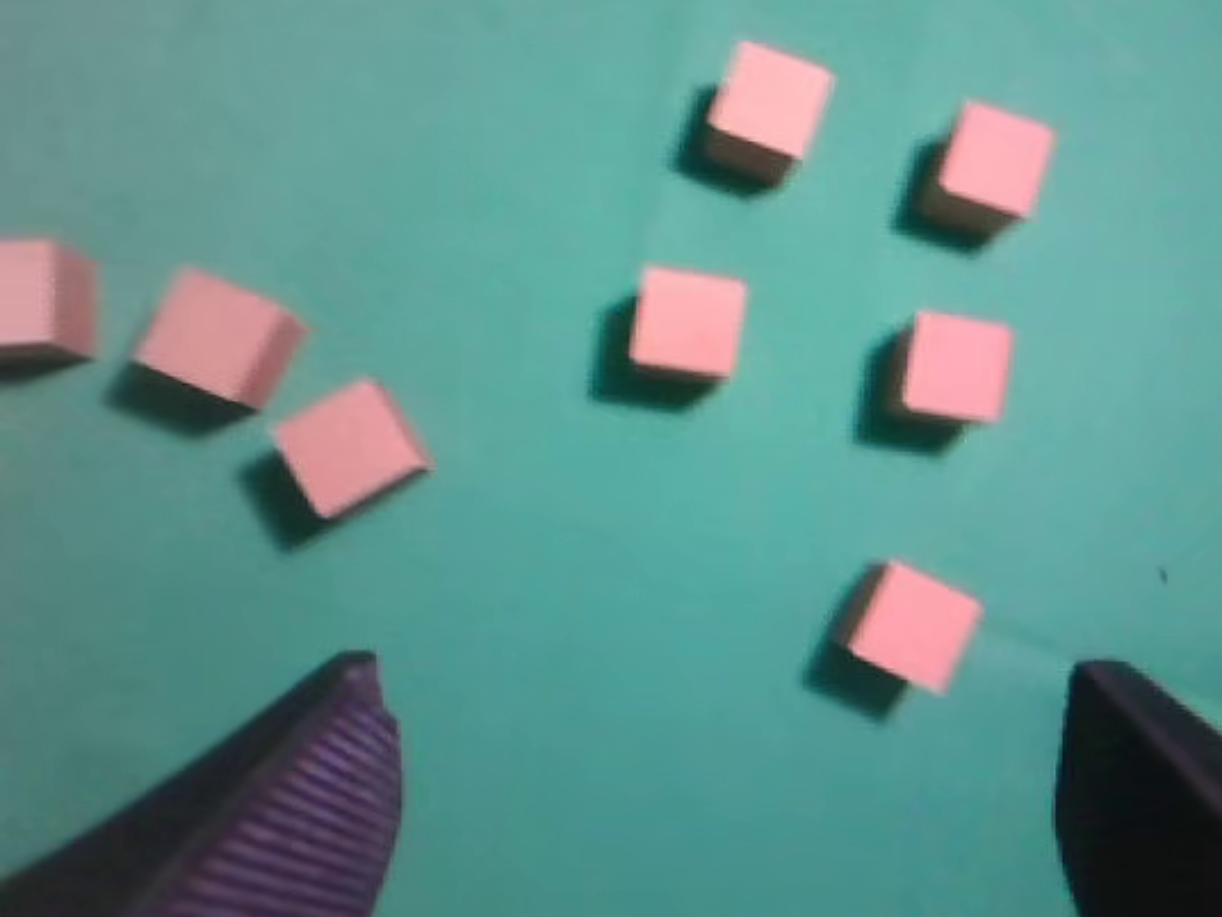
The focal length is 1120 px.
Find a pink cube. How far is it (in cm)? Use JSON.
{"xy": [352, 448], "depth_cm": 31.5}
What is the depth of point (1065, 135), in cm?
39.7
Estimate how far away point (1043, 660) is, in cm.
36.8
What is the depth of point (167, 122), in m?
0.35
